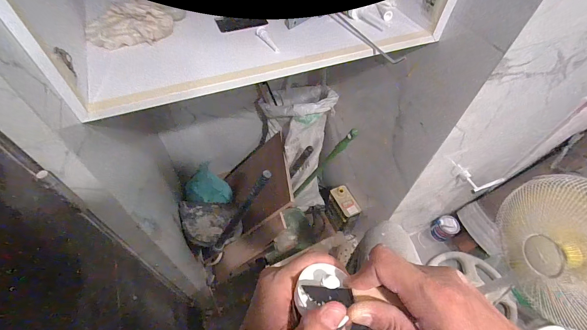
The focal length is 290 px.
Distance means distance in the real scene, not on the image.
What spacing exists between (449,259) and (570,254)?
80.1cm

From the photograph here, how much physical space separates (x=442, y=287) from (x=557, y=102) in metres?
1.08

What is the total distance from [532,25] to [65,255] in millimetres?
935

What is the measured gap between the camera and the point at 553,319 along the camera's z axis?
844 millimetres

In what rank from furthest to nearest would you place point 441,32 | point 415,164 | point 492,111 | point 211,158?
point 211,158, point 415,164, point 492,111, point 441,32

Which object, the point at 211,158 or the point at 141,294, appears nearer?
the point at 141,294

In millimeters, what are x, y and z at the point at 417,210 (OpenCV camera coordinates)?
(563, 207, 1302)

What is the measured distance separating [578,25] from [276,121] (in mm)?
1061

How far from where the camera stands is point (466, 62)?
670 mm

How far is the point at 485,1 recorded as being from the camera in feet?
1.92

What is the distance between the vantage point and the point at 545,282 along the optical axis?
0.83 meters

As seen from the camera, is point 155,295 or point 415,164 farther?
point 415,164

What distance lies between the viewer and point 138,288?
0.71 meters

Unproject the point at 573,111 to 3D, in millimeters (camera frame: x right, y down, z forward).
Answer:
(1033, -199, 1063)

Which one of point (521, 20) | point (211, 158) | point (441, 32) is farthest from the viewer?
point (211, 158)

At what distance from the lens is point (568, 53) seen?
2.276 feet

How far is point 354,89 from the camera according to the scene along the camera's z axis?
4.182 feet

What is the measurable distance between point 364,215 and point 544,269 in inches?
27.55

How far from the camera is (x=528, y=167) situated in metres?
1.39

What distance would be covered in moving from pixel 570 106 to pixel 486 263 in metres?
0.87

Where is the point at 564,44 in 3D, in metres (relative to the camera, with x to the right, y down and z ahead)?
(0.609, -0.270, 0.646)

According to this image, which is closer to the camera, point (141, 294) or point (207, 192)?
point (141, 294)

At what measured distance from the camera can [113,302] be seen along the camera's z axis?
635 mm
